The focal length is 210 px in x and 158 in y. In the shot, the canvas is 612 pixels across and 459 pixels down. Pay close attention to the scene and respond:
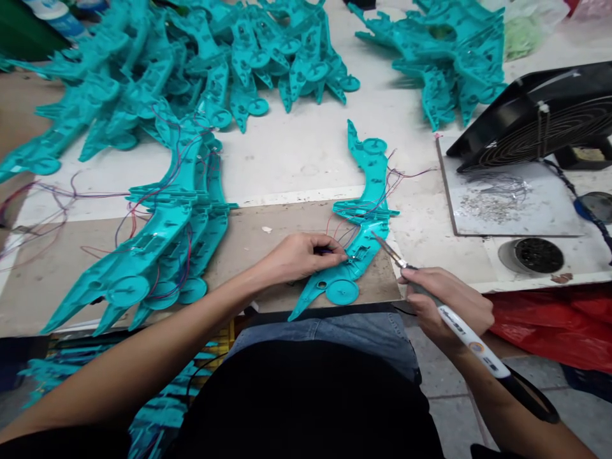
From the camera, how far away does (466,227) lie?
0.283 meters

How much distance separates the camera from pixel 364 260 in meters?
0.285

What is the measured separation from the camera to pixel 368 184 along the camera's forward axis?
321mm

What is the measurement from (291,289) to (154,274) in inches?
6.64

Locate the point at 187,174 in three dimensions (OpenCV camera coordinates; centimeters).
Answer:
(-16.3, -10.1, 30.6)

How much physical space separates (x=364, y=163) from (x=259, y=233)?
23.0cm

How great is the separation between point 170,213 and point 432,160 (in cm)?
42.2

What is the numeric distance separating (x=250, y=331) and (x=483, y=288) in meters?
0.406

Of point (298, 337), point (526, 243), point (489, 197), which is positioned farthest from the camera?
point (298, 337)

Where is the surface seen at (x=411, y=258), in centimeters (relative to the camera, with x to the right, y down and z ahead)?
(15.5, 5.7, 28.7)

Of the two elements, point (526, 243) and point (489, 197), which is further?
point (489, 197)

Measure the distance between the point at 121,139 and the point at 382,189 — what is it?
0.482 meters

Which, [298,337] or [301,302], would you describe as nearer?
[301,302]

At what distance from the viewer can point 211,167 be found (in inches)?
14.38

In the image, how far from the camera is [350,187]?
340mm

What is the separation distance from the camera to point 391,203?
321mm

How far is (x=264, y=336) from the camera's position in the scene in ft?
1.240

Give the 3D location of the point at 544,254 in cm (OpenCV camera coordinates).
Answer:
(33.1, 4.5, 25.4)

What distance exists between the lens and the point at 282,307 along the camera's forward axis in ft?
0.936

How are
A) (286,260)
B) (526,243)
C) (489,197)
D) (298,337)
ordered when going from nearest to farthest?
1. (286,260)
2. (526,243)
3. (489,197)
4. (298,337)

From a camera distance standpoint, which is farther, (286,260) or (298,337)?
(298,337)

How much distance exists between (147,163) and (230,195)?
0.634ft

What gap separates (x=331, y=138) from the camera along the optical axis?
1.250 ft
